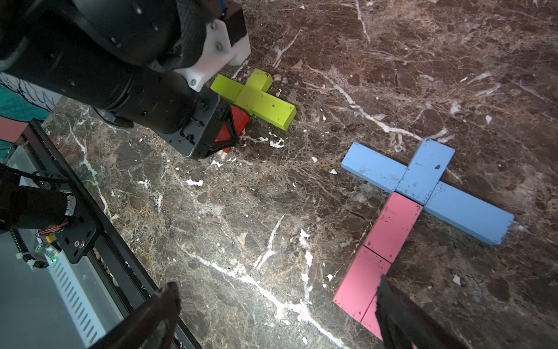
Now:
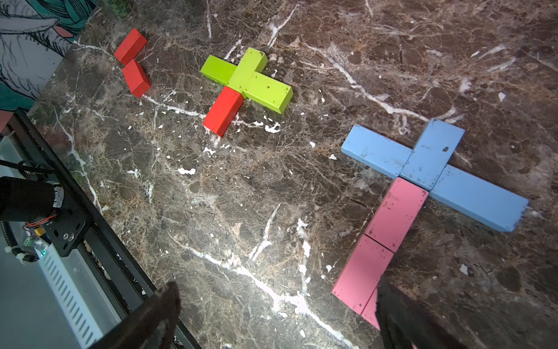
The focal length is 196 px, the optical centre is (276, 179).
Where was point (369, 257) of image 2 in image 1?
[368, 267]
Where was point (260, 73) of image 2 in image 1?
[265, 92]
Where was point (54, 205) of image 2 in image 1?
[66, 213]
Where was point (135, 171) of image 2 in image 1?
[145, 181]
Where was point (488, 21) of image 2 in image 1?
[475, 50]
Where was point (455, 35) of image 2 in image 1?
[445, 61]
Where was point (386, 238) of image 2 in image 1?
[383, 249]
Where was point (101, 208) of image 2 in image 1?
[111, 217]
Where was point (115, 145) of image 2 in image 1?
[126, 156]
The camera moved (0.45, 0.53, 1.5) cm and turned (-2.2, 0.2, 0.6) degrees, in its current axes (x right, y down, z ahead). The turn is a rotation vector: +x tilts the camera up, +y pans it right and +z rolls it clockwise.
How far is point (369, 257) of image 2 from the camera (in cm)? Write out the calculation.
Same point in image 1: (368, 267)
Lens distortion: small, but non-square pixels can throw off triangulation
Depth ≈ 18.1 cm
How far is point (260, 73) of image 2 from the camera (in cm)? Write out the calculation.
Same point in image 1: (265, 92)
Lens distortion: small, but non-square pixels can throw off triangulation
Depth ≈ 27.1 cm
